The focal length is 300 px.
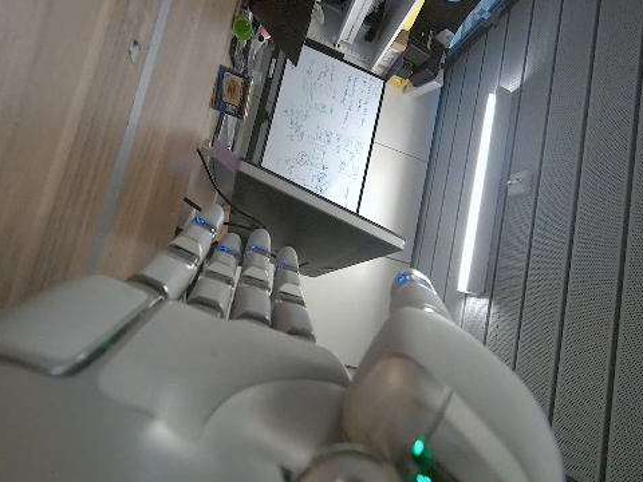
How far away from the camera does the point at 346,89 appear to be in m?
2.199

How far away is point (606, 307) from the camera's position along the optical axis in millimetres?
1214

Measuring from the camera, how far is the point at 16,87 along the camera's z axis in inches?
5.31

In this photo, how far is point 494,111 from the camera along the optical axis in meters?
1.903

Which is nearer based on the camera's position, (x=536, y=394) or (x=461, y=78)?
(x=536, y=394)

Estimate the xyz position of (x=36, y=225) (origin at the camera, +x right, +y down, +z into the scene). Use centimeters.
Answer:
(-16.6, -0.8, 16.8)

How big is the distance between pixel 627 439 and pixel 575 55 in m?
1.636

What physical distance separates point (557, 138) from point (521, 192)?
0.922ft

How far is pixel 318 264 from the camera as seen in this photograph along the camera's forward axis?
0.815 meters

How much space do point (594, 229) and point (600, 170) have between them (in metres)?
0.247

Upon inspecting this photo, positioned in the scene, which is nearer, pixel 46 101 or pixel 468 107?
pixel 46 101

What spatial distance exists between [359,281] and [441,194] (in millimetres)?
898

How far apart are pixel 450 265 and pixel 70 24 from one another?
7.220 ft

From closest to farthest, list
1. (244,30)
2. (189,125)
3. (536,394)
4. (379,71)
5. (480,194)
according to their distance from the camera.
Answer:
(189,125) < (244,30) < (536,394) < (480,194) < (379,71)

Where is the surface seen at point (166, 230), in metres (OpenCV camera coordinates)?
(-0.238, -0.014, 0.448)

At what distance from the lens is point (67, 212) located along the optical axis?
19.4 cm

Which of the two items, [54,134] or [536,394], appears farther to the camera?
[536,394]

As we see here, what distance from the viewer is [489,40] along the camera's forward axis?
227.4 centimetres

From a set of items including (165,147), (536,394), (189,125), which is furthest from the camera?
(536,394)

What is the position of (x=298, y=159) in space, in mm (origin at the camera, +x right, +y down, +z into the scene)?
(-168, -524, 2089)

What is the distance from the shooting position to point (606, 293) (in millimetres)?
1225

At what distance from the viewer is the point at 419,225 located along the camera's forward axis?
8.341 feet

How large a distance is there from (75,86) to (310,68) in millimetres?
2234
